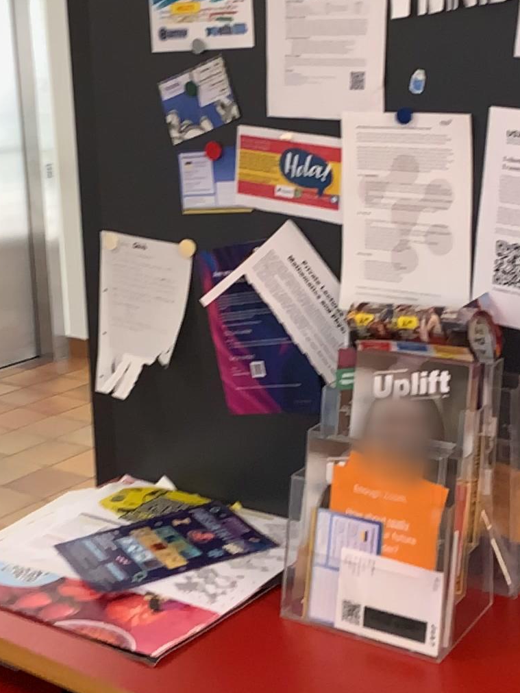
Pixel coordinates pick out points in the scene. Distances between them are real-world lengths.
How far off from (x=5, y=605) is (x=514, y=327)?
80cm

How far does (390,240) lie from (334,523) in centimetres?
41

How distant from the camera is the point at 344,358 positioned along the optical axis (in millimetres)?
1584

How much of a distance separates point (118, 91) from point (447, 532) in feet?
3.04

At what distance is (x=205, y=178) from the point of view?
1.78 m

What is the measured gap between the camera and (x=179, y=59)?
176 cm

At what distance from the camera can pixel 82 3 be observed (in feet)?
6.08

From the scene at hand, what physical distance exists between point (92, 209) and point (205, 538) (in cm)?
60

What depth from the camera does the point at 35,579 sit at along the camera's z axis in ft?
5.32

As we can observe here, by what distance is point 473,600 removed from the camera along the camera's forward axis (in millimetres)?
1518

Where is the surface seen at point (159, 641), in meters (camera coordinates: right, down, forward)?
(-0.13, 0.38, 1.46)

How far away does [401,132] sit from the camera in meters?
1.54

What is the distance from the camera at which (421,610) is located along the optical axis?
1.43 m

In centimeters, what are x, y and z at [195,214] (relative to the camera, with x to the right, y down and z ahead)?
(-11, -22, 181)

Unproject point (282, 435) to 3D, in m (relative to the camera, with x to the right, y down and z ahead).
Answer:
(0.04, 0.14, 1.79)

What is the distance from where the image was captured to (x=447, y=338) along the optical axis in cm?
149
